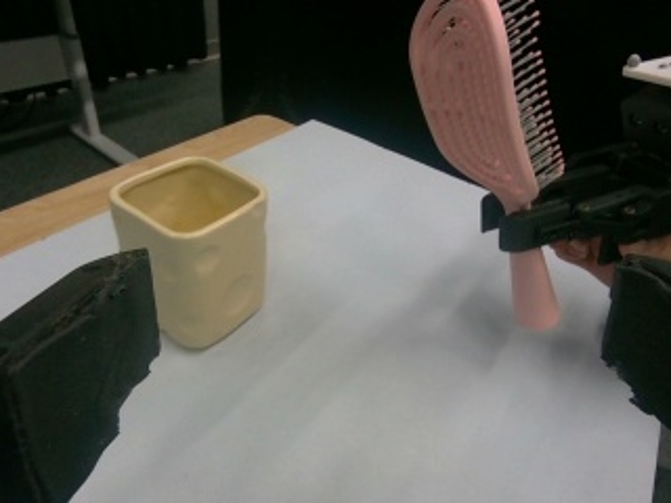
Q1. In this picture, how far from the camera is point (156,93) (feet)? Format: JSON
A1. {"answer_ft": 7.3}

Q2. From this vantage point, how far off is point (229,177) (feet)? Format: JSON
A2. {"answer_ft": 1.1}

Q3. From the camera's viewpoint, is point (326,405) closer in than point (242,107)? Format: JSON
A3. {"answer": true}

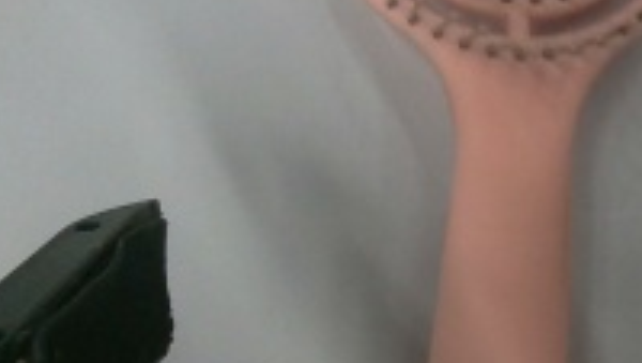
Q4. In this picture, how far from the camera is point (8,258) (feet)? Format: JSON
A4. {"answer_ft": 0.5}

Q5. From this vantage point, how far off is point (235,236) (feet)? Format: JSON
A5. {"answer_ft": 0.5}

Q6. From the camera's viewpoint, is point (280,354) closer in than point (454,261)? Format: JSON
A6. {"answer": false}

